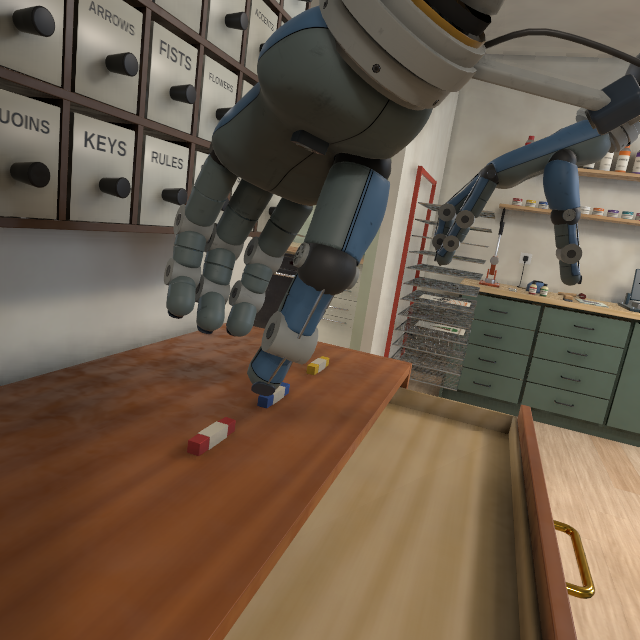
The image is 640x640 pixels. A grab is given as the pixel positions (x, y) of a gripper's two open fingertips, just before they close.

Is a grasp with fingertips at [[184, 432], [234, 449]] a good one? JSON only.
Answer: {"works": true}

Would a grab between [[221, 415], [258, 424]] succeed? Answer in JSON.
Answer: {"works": false, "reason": "misses"}

